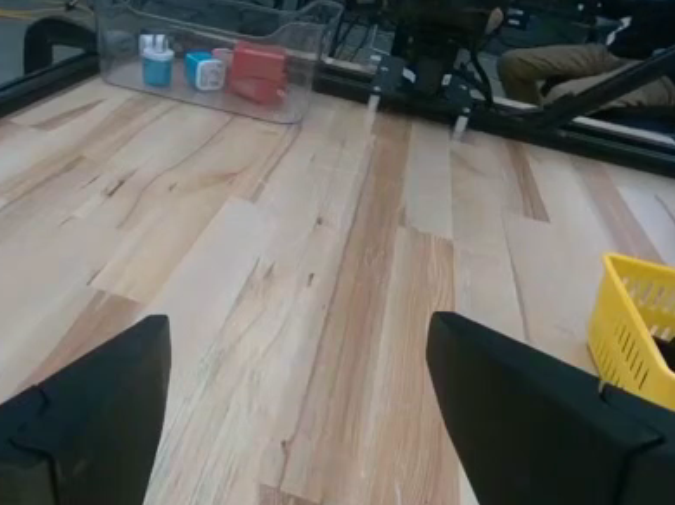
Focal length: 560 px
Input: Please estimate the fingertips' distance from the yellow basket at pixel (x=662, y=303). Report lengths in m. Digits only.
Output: 0.327
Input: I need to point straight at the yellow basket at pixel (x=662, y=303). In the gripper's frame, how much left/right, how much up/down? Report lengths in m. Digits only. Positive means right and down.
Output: [0.235, 0.095]
